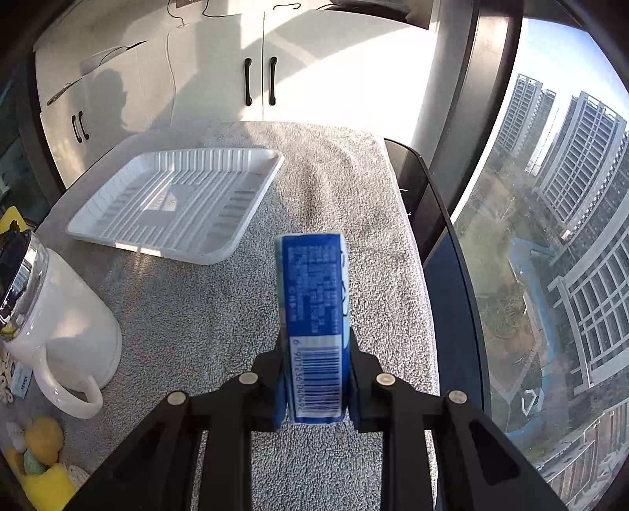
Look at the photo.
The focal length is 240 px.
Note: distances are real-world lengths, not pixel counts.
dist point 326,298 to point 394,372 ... 0.12 meters
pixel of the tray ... 177,201
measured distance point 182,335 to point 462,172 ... 0.64 meters
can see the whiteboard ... no
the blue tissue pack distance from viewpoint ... 0.08 meters
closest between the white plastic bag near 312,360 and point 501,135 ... not in this picture
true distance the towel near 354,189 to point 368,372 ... 0.25 meters
